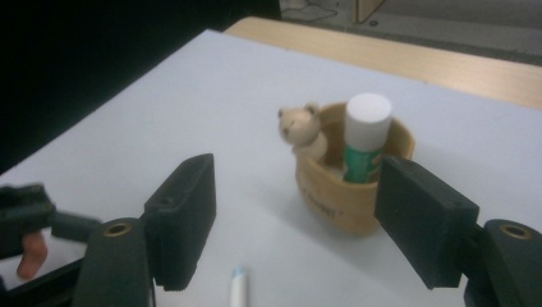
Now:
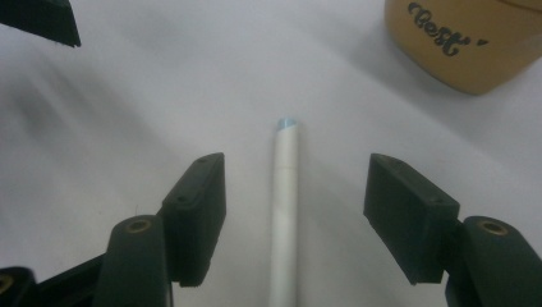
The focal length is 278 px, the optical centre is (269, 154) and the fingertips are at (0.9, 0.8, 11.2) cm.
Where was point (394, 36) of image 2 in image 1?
[305, 202]
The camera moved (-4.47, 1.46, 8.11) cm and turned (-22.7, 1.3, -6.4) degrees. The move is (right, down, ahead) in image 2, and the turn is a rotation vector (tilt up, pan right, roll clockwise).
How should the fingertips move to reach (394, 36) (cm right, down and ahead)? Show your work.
Match in image 1: (305, 202)
Lens distortion: small
Corrected for the turn = (305, 202) rotated by (22.7, -1.3, 6.4) degrees = (299, 94)
Shift in x = 299 - 394 = -95 px
Pixels from centre = 299 - 269 = 30 px
Depth = (focal length * move right - pixels from centre * move ahead) / shift = (278 * (-4.47) - 30 * 8.11) / (-95) = (-1242.66 - 243.3) / (-95) = -1485.96 / (-95) = 15.6 cm
Right of the camera = (x - centre x) * depth / focal length = (394 - 269) * 15.6 / 278 = 7.0 cm
Down from the camera = (y - centre y) * depth / focal length = (36 - 154) * 15.6 / 278 = -6.6 cm
Offset = (right, down, depth) - fingertips = (7.0, -6.6, 15.6) - (0.9, 0.8, 11.2) = (6.1, -7.4, 4.4) cm
Between the fingers? no
